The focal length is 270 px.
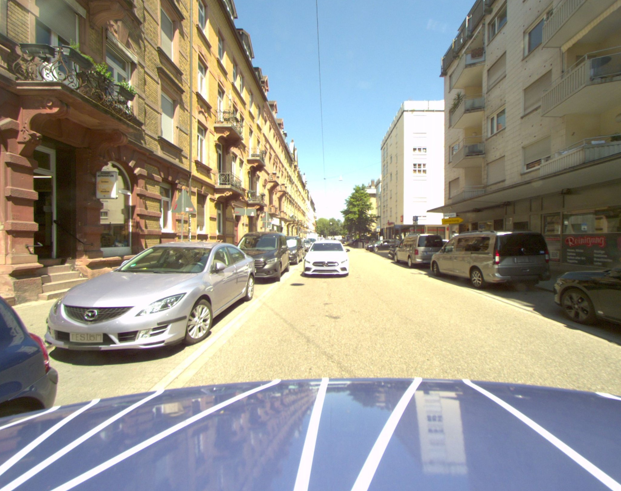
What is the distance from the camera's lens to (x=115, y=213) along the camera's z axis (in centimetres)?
950

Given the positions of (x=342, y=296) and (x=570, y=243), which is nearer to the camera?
(x=342, y=296)

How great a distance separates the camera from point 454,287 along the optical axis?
9217mm

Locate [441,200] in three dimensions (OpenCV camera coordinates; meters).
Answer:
(16.75, -5.76, 33.83)

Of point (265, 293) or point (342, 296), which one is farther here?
point (265, 293)

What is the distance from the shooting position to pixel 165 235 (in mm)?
11559

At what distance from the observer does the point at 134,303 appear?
349 cm

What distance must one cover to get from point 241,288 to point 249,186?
1896 centimetres

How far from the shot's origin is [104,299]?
358cm

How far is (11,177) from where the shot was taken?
19.7 ft

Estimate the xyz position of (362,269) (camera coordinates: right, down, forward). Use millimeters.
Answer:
(2767, 1245, 14282)

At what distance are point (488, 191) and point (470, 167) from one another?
3.04 meters

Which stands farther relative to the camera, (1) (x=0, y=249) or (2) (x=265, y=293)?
(2) (x=265, y=293)

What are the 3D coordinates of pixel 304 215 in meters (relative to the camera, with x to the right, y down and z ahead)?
(-1.26, -8.15, 75.62)

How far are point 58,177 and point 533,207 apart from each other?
698 inches

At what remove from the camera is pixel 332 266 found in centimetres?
1050

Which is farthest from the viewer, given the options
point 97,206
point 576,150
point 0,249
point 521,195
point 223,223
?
point 223,223

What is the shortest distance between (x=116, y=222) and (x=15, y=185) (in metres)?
3.47

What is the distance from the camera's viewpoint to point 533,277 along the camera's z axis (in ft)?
23.5

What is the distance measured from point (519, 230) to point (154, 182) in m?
17.0

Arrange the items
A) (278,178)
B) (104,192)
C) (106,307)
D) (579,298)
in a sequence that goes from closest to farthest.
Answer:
1. (106,307)
2. (579,298)
3. (104,192)
4. (278,178)

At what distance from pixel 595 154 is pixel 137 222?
1501cm

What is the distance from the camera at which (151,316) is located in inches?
131
